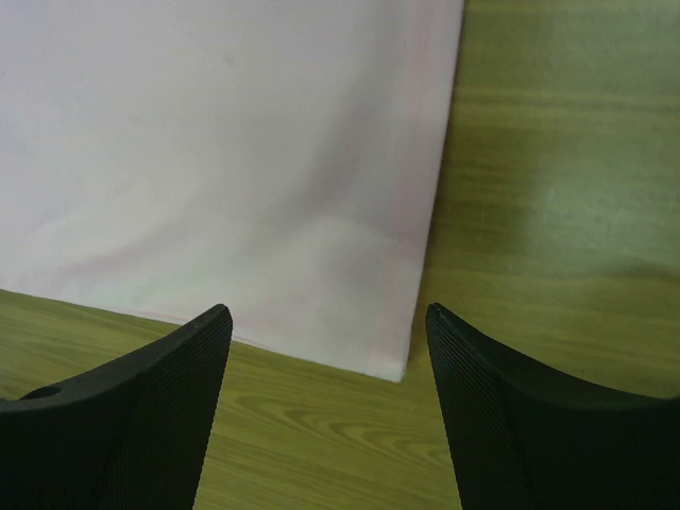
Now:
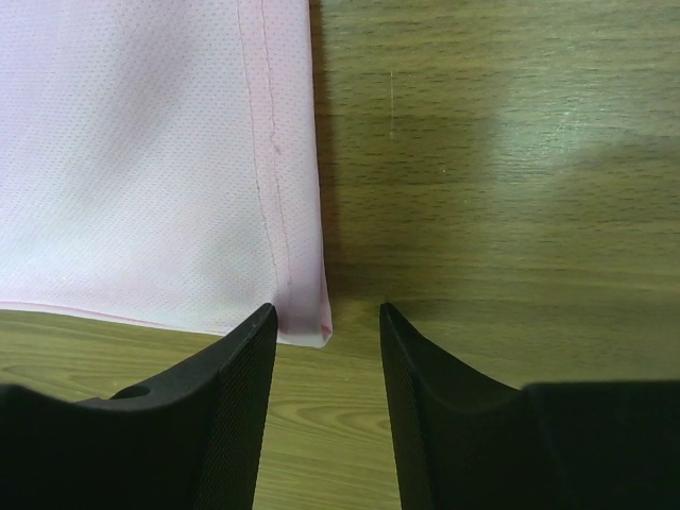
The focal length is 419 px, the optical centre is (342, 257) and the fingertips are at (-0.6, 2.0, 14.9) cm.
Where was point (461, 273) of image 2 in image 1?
[514, 337]
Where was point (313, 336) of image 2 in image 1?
[393, 372]
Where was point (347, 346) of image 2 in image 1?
[417, 383]
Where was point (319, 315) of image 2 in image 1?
[400, 355]
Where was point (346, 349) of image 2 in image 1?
[416, 385]
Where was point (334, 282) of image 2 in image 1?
[417, 332]
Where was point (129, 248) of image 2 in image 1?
[267, 292]
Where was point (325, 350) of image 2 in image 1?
[399, 384]
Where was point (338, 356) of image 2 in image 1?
[408, 390]
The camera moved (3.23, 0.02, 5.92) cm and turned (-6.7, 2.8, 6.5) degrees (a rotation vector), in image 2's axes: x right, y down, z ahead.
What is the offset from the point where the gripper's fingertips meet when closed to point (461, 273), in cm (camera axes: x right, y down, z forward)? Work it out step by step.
In image 1: (514, 337)
Lens distortion: small
Without the rotation = (514, 337) rotated by (6.7, -2.8, -6.5) degrees = (493, 268)
Disparity in x = 493 - 461 = 32 px
Pixels from centre = 493 - 342 = 151 px
Depth = (focal length · move right - pixels from centre · move ahead) / disparity = (419 · 3.23 - 151 · 5.92) / 32 = (1353.37 - 893.92) / 32 = 459.45 / 32 = 14.4 cm
Right of the camera = (x - centre x) · depth / focal length = (461 - 342) · 14.4 / 419 = 4.1 cm
Down from the camera = (y - centre y) · depth / focal length = (273 - 257) · 14.4 / 419 = 0.5 cm
From the fingertips = (right, down, depth) - fingertips = (4.1, 0.5, 14.4) - (-0.6, 2.0, 14.9) = (4.7, -1.5, -0.5) cm
Between the fingers? maybe
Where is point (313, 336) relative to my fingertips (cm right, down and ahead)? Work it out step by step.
In image 1: (393, 372)
Lens distortion: small
Without the rotation = (393, 372) rotated by (6.7, -2.8, -6.5) degrees = (381, 315)
Disparity in x = 381 - 313 = 68 px
Pixels from centre = 381 - 342 = 39 px
Depth = (focal length · move right - pixels from centre · move ahead) / disparity = (419 · 3.23 - 39 · 5.92) / 68 = (1353.37 - 230.88) / 68 = 1122.49 / 68 = 16.5 cm
Right of the camera = (x - centre x) · depth / focal length = (313 - 342) · 16.5 / 419 = -1.1 cm
Down from the camera = (y - centre y) · depth / focal length = (336 - 257) · 16.5 / 419 = 3.1 cm
From the fingertips = (right, down, depth) - fingertips = (-1.1, 3.1, 16.5) - (-0.6, 2.0, 14.9) = (-0.5, 1.1, 1.6) cm
Between the fingers? no
